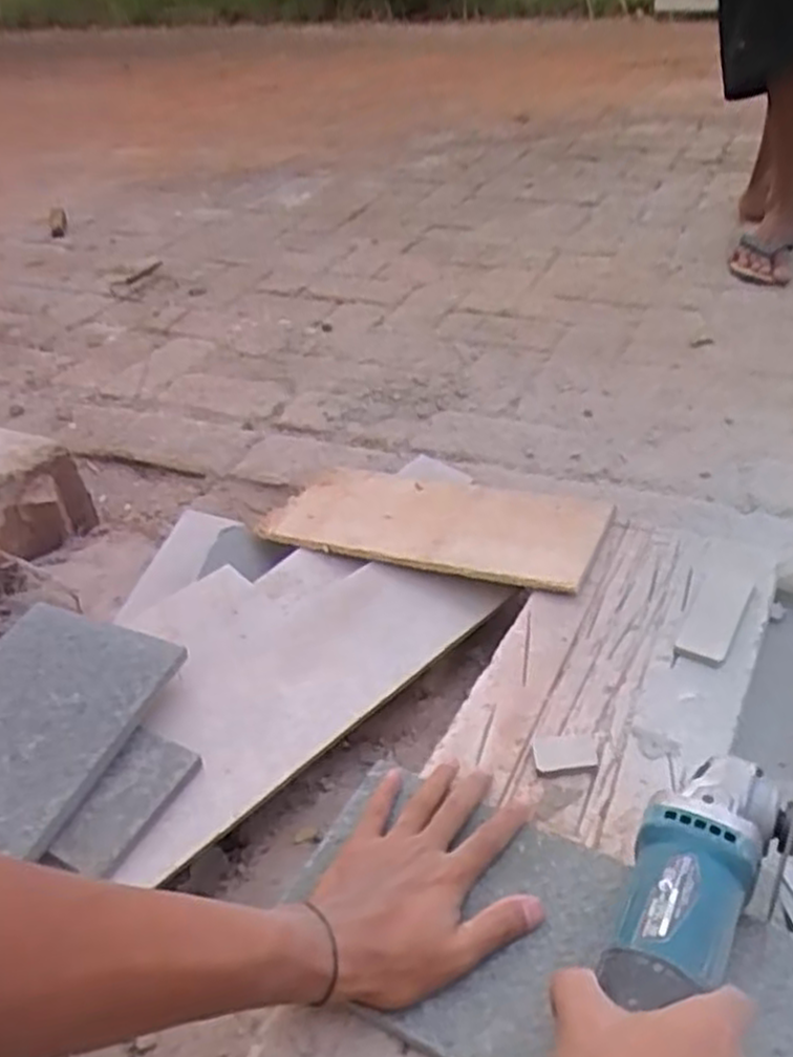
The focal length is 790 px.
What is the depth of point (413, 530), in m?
0.836
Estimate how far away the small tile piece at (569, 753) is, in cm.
58.5
